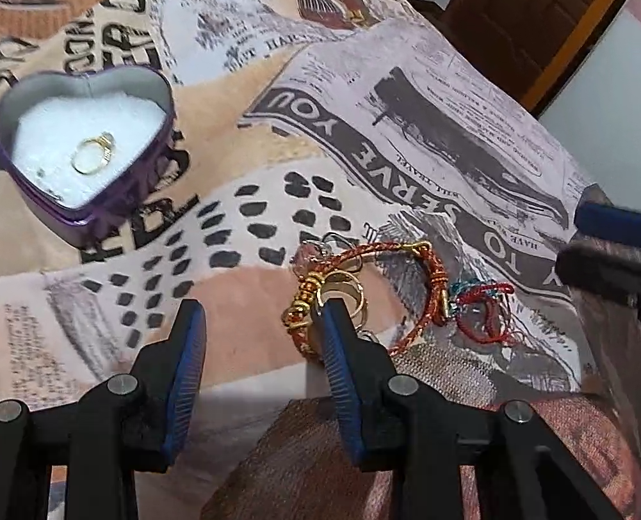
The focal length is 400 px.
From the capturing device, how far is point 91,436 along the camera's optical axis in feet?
0.197

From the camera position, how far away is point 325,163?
181mm

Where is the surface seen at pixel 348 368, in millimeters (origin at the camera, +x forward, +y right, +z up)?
(93, 7, -26)

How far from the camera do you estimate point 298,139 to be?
183mm

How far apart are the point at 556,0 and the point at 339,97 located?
5.996 feet

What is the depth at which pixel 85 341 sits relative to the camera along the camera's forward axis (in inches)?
5.69

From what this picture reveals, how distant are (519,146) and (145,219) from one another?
286 mm

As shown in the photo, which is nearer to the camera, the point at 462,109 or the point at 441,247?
the point at 441,247

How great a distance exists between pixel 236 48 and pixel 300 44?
0.047 meters

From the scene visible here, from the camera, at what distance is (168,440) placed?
0.069 meters

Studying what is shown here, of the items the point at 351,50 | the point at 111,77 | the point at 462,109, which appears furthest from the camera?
the point at 462,109

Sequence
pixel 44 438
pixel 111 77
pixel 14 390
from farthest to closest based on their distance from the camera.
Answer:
1. pixel 111 77
2. pixel 14 390
3. pixel 44 438

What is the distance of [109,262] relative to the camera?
6.65 inches

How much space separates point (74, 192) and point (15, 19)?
32.0cm

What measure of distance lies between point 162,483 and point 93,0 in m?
0.486

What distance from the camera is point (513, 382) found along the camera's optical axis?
14.2 centimetres

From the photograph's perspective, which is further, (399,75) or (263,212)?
(399,75)

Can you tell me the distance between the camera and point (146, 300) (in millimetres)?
154

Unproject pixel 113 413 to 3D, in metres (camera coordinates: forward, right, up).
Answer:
(0.067, -0.040, -0.032)

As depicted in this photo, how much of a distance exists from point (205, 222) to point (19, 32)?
1.154ft

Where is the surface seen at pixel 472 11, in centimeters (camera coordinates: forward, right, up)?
(165.8, 85.2, 125.4)

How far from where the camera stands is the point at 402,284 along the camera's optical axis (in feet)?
0.532

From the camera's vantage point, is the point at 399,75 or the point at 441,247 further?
the point at 399,75
